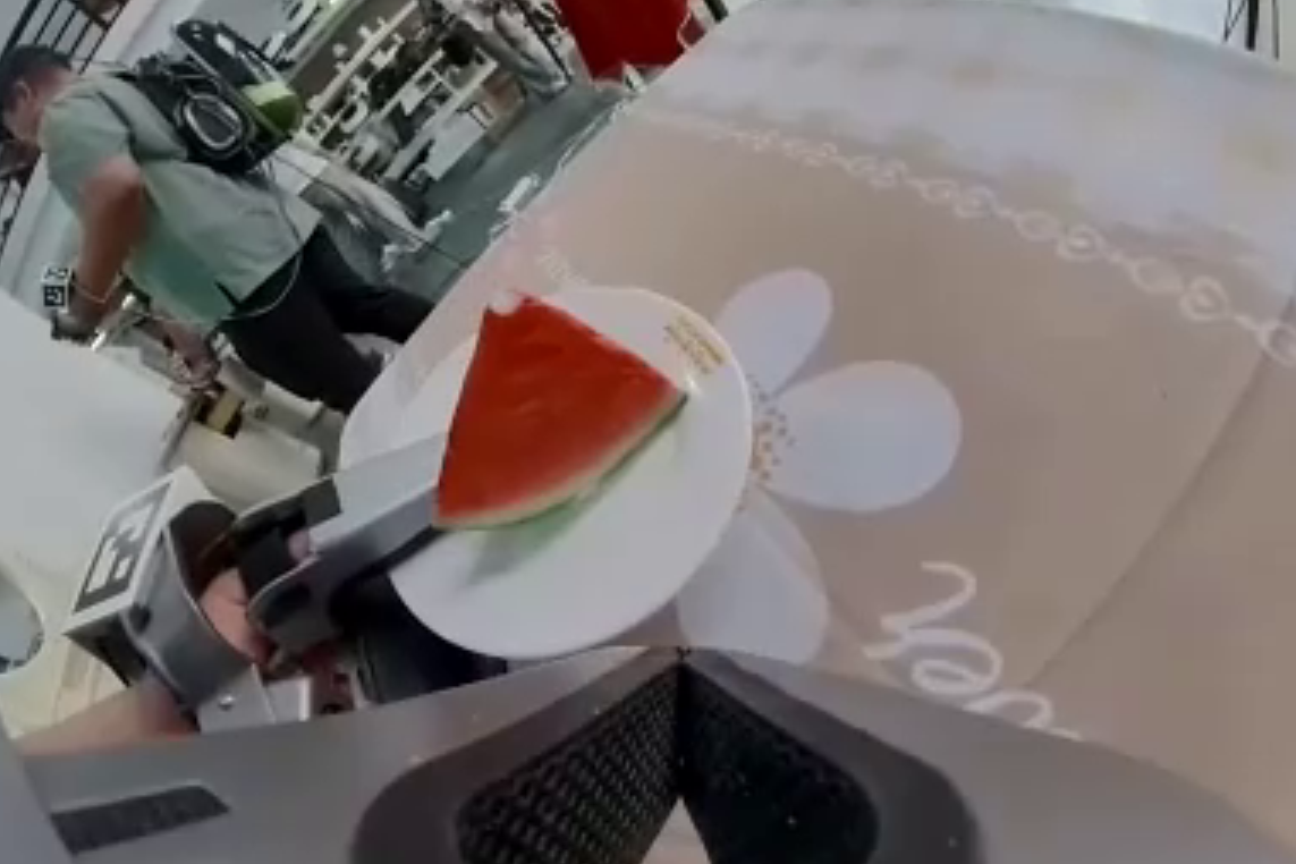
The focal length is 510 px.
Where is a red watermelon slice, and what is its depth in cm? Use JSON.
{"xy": [552, 406], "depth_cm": 15.2}
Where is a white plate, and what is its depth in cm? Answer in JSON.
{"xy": [566, 579], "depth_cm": 15.4}
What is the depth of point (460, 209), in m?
3.06
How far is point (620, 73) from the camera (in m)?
1.55
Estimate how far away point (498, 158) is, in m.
3.21
